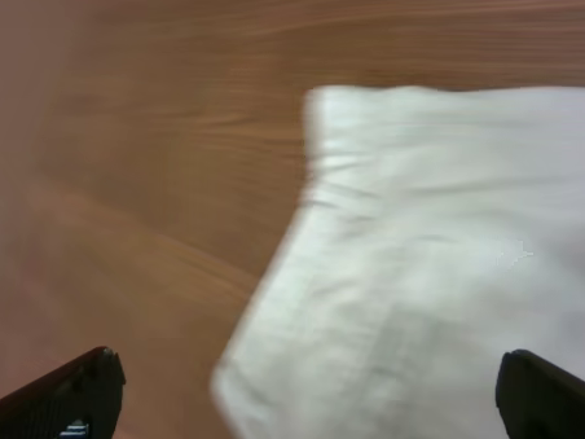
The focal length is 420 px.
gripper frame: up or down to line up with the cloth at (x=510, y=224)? down
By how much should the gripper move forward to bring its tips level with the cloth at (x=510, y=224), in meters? 0.133 metres
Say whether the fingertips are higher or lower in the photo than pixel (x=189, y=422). higher
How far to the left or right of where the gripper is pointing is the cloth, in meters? 0.108 metres right
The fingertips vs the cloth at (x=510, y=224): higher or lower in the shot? lower
